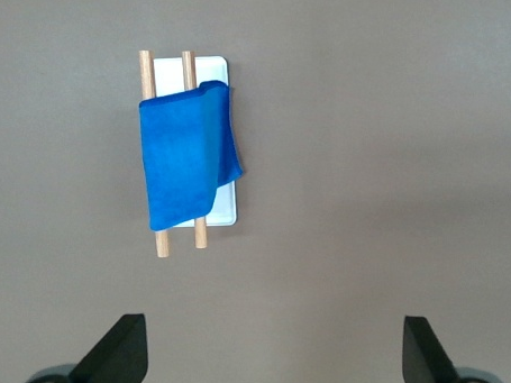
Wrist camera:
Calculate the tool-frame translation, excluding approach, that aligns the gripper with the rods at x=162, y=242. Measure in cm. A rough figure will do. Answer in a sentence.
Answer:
Go 16 cm left and 4 cm down.
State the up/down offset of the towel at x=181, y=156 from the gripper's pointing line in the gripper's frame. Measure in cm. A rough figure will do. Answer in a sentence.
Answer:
Shift 6 cm up to line up.
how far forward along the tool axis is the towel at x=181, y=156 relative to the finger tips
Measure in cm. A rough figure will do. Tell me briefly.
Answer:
Close to 34 cm.
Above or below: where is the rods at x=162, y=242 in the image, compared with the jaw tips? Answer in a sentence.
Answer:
The rods at x=162, y=242 appears above the jaw tips in the image.
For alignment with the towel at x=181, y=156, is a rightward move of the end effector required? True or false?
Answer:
false
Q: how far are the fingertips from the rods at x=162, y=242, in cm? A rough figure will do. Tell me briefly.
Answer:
approx 38 cm
